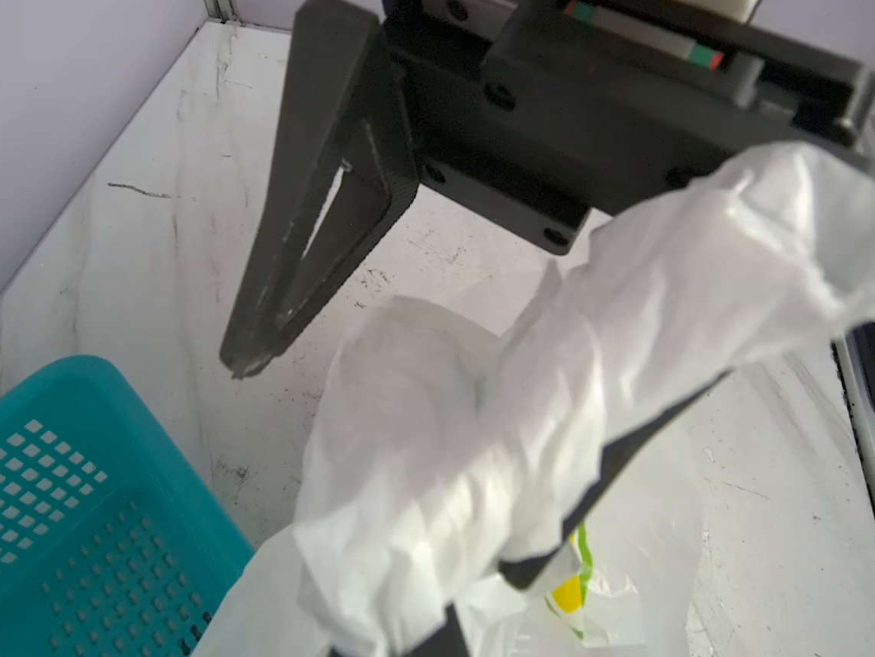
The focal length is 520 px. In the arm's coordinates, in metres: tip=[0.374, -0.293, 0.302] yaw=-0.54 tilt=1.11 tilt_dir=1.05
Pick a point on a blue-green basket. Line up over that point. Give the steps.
Blue-green basket: at (12, 588)
Where the gripper would land: (413, 644)
Error right in the picture ≈ -0.258 m
Error up in the picture ≈ 0.030 m
Picture right, in the arm's axes = (cos(yaw), sin(yaw)) = (cos(-0.54), sin(-0.54)) = (0.858, -0.514)
Picture up, in the arm's axes = (-sin(yaw), cos(yaw)) = (0.514, 0.858)
Move = error right × picture right + error up × picture up = -0.258 × (0.858, -0.514) + 0.030 × (0.514, 0.858) = (-0.206, 0.158) m
New position = tip + move = (0.374, -0.293) + (-0.206, 0.158) = (0.168, -0.135) m
Distance to move = √((-0.206)² + 0.158²) = 0.260 m
Lined up before moving (within 0.02 m)? 0.260 ≥ 0.02, so no
